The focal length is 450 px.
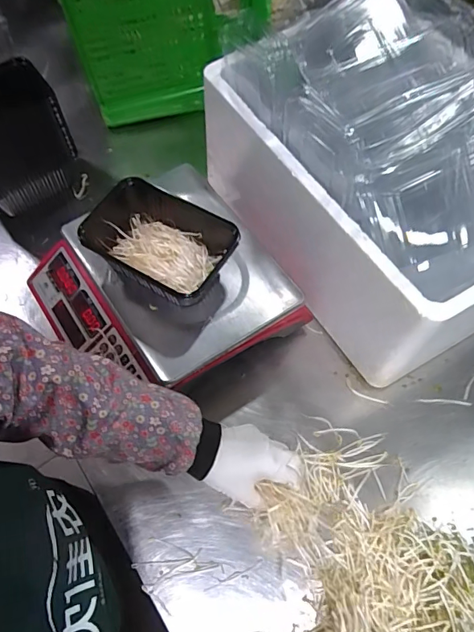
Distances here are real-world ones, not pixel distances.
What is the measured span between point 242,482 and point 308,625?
0.662 feet

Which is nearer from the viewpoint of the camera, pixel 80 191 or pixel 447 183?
pixel 447 183

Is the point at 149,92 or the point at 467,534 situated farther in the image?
the point at 149,92

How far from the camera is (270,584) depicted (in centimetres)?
52.0

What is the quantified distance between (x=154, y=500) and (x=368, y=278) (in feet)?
1.271

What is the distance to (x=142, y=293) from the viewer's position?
592mm

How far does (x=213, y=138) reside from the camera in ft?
2.468

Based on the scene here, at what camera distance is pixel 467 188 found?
58.0cm

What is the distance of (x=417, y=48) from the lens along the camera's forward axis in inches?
24.97

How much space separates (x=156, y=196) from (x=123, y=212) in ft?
0.159

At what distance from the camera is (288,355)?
680mm

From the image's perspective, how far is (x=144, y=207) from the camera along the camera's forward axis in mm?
610

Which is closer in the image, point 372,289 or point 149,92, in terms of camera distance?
point 372,289

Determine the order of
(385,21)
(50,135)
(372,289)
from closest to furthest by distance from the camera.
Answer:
(372,289) → (385,21) → (50,135)

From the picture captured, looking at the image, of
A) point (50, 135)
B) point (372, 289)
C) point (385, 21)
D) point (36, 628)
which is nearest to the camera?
point (36, 628)

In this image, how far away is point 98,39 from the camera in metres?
0.762

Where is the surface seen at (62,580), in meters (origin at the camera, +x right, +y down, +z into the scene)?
(-0.136, 0.206, 0.314)

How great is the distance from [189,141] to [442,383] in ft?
2.031

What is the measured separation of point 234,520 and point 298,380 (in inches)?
8.64

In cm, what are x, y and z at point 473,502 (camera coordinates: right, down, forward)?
(30.6, 24.6, 58.1)

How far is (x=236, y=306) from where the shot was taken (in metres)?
0.586

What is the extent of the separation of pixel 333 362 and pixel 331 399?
0.190 feet

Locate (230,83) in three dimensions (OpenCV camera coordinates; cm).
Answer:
(-1.2, -30.5, 65.5)
